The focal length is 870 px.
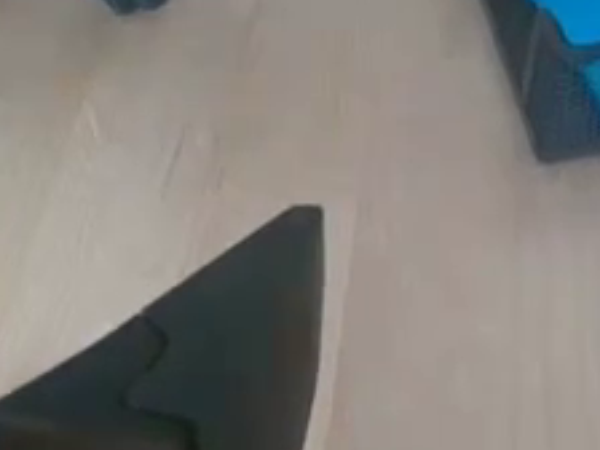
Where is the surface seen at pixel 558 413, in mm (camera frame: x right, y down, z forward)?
(66, 48, 223)

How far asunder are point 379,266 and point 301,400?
14.6 centimetres

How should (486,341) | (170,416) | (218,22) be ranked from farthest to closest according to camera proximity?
(218,22), (486,341), (170,416)

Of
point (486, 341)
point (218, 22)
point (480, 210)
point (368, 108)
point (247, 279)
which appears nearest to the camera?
point (247, 279)

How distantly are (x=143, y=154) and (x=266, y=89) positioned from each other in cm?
4.5

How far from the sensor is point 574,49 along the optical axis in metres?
0.226

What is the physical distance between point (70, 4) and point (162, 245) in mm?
112

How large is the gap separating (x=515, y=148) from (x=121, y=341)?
0.208 metres

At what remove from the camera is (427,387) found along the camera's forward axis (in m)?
0.231

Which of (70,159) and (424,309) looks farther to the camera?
(70,159)

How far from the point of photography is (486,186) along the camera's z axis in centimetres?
26.0

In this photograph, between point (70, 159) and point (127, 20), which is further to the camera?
point (127, 20)

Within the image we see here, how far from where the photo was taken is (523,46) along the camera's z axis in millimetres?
280

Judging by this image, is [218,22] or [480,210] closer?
[480,210]

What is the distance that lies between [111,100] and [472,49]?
0.399ft

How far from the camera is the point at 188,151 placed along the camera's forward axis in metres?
0.280

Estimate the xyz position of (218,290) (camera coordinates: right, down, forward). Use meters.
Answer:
(-0.008, 0.006, 0.087)

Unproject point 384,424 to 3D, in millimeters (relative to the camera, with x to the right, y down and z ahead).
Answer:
(22, 50, 228)

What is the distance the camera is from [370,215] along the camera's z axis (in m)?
0.260

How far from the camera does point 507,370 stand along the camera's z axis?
9.08 inches

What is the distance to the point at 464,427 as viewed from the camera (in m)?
0.225

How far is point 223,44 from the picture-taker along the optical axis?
0.992 ft

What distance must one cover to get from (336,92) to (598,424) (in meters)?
0.130
